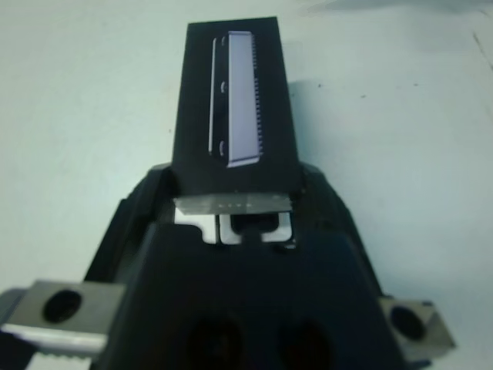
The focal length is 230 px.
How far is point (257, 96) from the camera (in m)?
0.11
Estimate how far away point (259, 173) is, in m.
0.10
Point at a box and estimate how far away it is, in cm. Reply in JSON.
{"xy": [235, 165], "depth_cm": 9.8}
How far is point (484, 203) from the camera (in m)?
0.14
